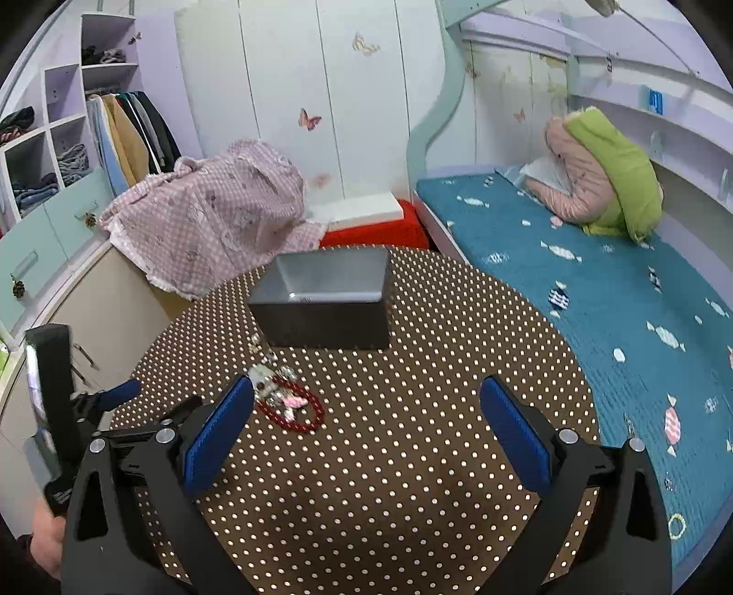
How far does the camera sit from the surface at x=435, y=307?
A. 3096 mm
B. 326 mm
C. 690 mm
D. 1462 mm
B. 326 mm
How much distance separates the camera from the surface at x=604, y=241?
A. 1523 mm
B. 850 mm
B. 850 mm
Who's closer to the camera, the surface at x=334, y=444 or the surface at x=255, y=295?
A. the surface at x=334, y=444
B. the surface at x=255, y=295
A. the surface at x=334, y=444
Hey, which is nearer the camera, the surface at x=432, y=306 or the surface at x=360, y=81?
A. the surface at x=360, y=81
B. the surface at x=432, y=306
B. the surface at x=432, y=306
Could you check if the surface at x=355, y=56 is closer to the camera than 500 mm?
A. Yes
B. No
B. No
